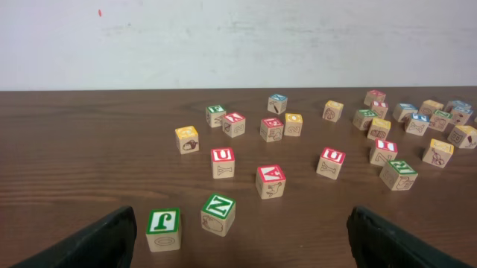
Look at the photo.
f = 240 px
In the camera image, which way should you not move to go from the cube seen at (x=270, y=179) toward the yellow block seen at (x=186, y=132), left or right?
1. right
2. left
1
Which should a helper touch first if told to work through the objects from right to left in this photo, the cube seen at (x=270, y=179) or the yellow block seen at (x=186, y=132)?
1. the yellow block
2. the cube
2
